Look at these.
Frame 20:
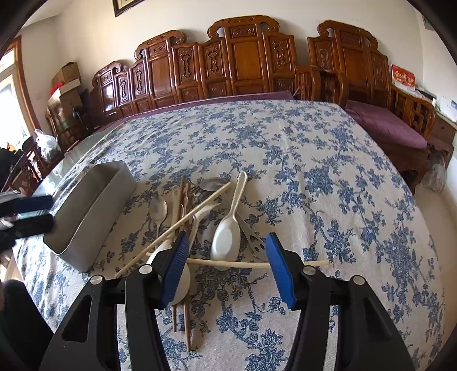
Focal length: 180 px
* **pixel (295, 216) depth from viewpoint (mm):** 207
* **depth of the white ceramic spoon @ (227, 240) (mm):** 182
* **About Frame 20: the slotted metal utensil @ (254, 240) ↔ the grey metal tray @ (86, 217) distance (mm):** 229
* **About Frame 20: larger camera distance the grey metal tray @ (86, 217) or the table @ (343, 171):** table
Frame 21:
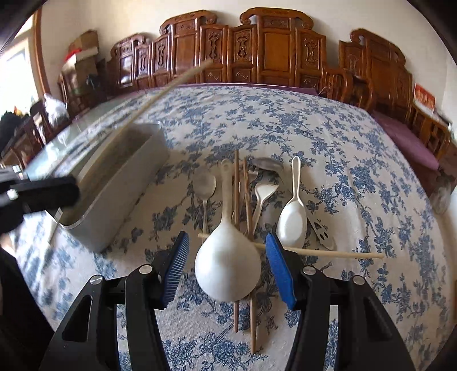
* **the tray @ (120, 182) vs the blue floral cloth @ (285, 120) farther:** blue floral cloth
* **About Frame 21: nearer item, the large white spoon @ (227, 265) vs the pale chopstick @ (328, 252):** large white spoon
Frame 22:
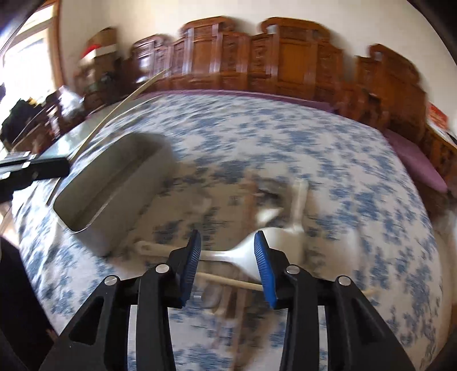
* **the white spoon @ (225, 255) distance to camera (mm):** 168
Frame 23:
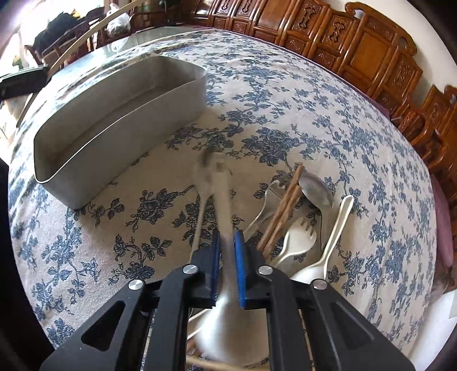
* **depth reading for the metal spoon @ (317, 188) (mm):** 154
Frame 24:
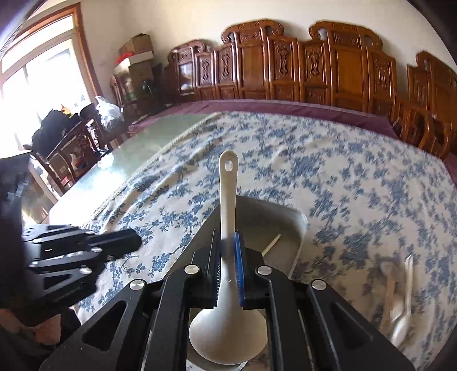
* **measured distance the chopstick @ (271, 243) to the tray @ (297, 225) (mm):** 47
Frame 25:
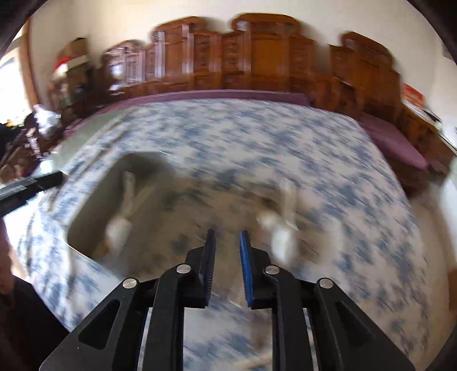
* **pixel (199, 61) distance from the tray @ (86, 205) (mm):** 1310
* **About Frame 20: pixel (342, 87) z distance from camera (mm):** 508
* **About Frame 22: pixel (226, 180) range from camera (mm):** 260
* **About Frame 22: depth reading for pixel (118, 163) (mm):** 285
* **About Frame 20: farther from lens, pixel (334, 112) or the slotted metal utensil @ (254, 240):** pixel (334, 112)
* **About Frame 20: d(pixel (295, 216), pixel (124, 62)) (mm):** 1906
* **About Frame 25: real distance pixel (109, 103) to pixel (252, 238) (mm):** 1984
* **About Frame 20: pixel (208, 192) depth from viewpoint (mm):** 264
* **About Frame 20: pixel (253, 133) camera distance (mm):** 383
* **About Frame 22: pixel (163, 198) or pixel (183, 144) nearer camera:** pixel (163, 198)
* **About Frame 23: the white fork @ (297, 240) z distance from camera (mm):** 125
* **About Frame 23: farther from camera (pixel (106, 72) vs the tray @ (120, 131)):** pixel (106, 72)
